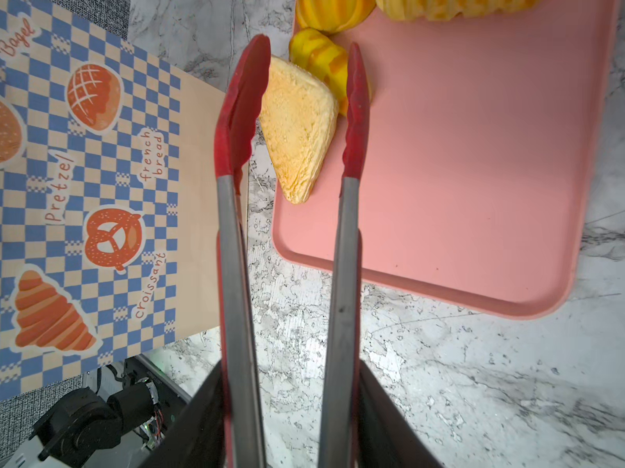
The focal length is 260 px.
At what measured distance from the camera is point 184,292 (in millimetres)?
291

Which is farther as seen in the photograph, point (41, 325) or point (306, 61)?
point (306, 61)

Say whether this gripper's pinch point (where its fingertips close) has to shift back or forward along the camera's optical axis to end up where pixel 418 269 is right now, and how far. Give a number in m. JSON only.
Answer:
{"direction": "forward", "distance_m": 0.160}

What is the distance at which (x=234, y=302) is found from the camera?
0.287 ft

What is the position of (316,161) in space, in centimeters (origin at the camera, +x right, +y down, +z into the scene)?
(0.3, -6.9, 26.4)

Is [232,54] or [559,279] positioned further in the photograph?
[232,54]

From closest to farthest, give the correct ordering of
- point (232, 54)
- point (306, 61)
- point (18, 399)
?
point (306, 61) < point (232, 54) < point (18, 399)

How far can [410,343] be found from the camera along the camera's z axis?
0.863 ft

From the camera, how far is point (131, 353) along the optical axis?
0.803 ft

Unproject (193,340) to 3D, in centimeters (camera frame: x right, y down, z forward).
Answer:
(-19.6, 16.3, 42.1)

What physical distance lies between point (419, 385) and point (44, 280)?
0.332 meters

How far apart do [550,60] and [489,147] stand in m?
0.068

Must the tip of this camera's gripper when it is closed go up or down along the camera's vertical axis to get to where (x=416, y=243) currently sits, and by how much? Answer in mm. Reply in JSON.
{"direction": "up", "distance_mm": 40}

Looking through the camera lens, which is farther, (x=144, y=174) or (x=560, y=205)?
(x=144, y=174)

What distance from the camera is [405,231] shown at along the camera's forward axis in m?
0.261

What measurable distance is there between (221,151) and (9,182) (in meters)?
0.190

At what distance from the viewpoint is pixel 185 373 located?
1.417ft

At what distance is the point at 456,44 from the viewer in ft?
0.784

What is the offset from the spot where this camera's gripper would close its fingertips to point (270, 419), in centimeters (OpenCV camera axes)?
(-4.7, 17.8, 24.9)

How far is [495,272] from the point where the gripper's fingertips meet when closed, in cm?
20.7

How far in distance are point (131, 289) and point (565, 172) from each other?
14.82 inches

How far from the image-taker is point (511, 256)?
0.224 metres

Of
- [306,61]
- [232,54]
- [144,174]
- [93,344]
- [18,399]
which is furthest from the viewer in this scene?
[18,399]

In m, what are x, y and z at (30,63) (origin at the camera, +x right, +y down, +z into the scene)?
(-0.212, -0.120, 0.177)

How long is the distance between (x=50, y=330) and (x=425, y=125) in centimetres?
36.0

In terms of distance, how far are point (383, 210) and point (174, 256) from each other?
0.746ft

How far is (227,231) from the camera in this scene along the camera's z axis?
3.74 inches
